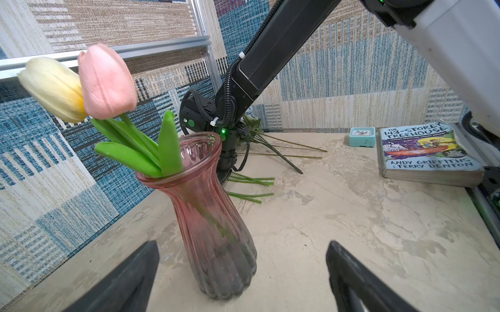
Input: Is the gripper more to the left than the pink vase seen at (221,250) is?
Output: no
Input: Ignoring left-right and up-down, how far ahead of the fingers along the gripper's axis is the pink vase seen at (221,250)? (Unit: cm) Digits only.
Output: 9
